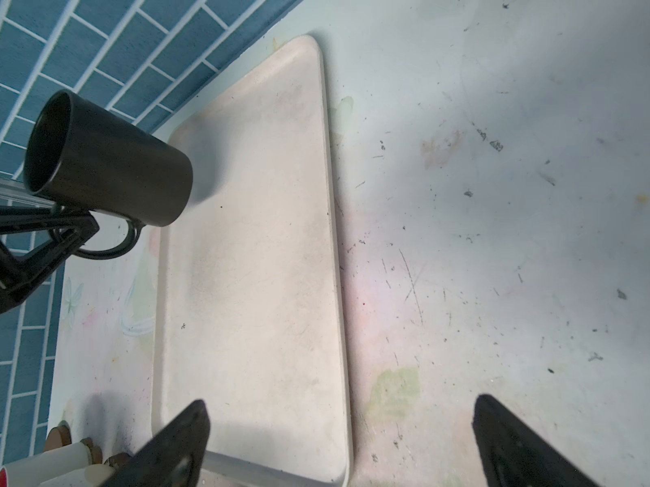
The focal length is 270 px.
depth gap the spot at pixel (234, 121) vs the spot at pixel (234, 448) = 81 mm.
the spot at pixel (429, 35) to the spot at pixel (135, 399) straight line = 513 mm.
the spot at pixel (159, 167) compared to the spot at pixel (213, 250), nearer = The spot at pixel (159, 167).
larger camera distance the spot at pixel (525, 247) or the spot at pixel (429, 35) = The spot at pixel (429, 35).
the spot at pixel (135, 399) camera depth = 377 mm.
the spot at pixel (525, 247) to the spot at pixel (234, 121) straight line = 321 mm.
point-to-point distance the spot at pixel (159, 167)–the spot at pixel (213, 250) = 97 mm.
